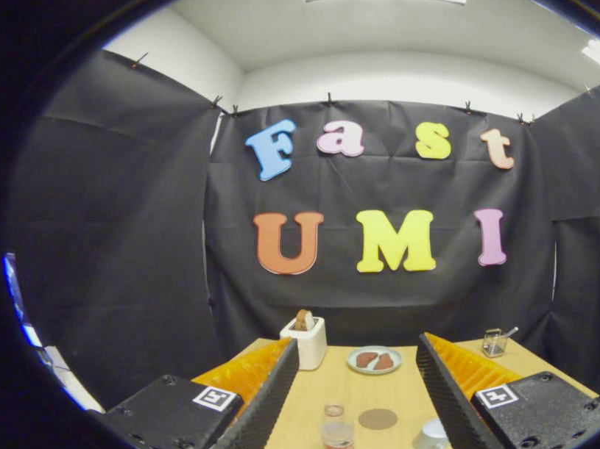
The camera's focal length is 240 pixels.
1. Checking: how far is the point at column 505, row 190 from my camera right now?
85.7 centimeters
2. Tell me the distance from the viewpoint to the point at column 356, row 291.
95.1 centimeters
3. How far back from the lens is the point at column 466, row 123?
98.6 centimeters
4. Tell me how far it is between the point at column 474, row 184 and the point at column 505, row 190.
18.5 centimeters
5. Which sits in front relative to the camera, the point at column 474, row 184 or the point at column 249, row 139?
The point at column 474, row 184
